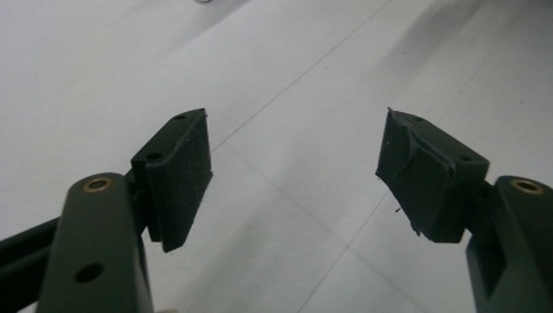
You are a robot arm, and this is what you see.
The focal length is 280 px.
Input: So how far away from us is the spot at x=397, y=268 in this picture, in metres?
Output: The camera is 0.136 m from the spot at x=397, y=268.
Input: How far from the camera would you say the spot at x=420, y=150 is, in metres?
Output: I'd say 0.085 m.
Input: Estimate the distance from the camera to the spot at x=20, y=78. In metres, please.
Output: Close to 0.198 m.
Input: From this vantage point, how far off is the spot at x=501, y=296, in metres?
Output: That's 0.059 m.
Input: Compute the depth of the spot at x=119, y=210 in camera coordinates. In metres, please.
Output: The depth is 0.066 m.
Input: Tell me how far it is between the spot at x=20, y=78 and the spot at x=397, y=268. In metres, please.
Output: They're about 0.270 m apart.
